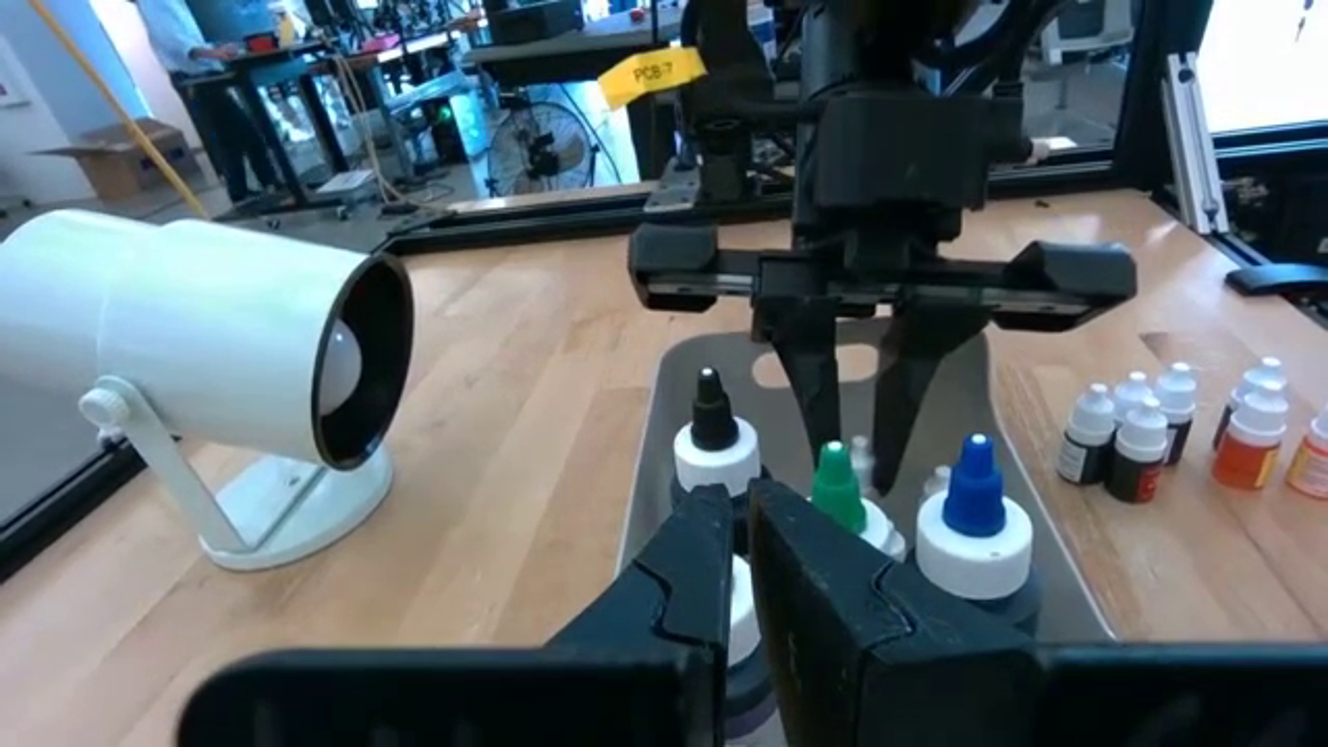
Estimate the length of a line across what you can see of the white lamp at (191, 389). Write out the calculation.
Actual span ≈ 12.8 cm
Edge pixels: (175, 497), (217, 224)
Apparent span = √((217 − 175)² + (497 − 224)²) = 276 px
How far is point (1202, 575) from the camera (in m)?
0.26
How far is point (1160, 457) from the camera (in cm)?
28.0
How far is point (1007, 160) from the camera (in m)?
0.20
